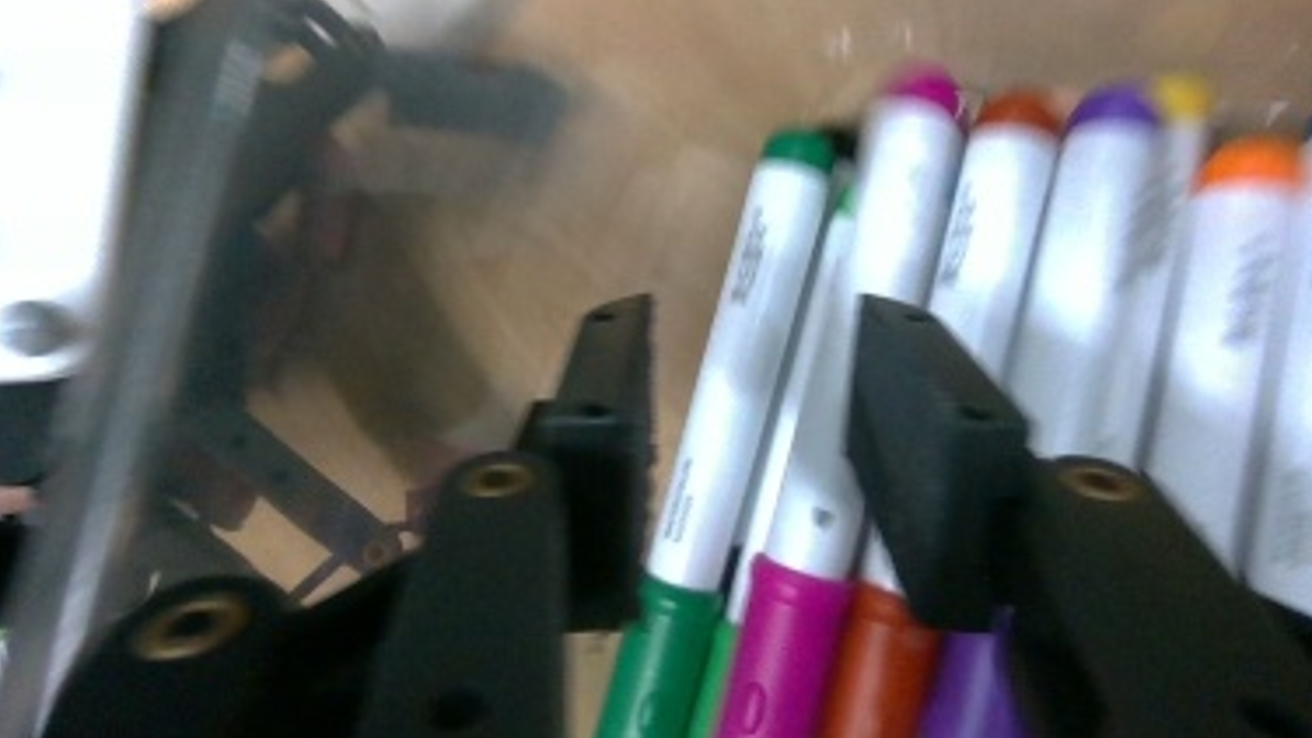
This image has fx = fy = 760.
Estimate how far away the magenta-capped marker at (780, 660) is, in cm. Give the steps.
Actual size ~ 1.5 cm
Edge pixels: (738, 651), (827, 670)
Apparent size = sqrt((827 - 738)**2 + (670 - 651)**2) = 91 px
Depth = focal length * actual size / apparent size = 760 * 1.5 / 91 = 12.5 cm
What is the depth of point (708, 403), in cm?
14.3
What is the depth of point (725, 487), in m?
0.140
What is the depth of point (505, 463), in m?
0.074
